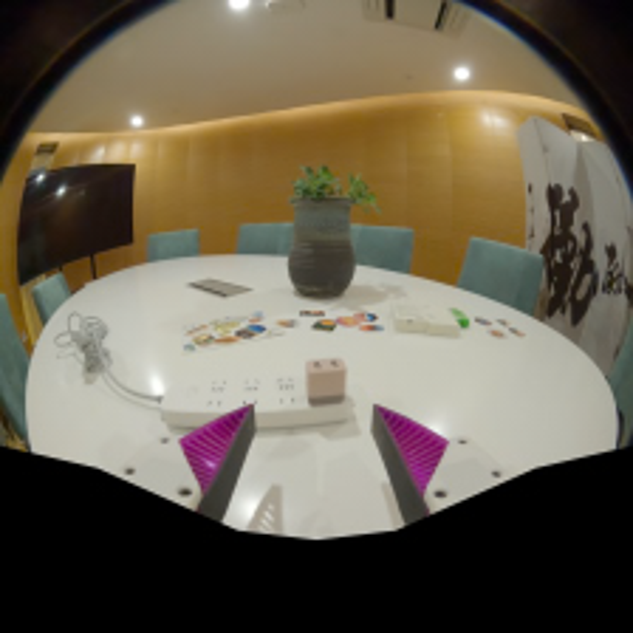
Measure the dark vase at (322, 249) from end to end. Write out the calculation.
True size ~ 25.6 cm
Edges: (322, 202), (322, 295)
Apparent size = 295 - 202 = 93 px
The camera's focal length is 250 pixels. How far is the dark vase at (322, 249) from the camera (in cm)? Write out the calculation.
Depth = focal length * true size / apparent size = 250 * 25.6 / 93 = 68.8 cm
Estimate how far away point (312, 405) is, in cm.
25.8
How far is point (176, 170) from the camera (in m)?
2.628
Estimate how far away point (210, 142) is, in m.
2.644
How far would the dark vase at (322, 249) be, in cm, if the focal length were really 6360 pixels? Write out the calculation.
Depth = focal length * true size / apparent size = 6360 * 25.6 / 93 = 1750.7 cm
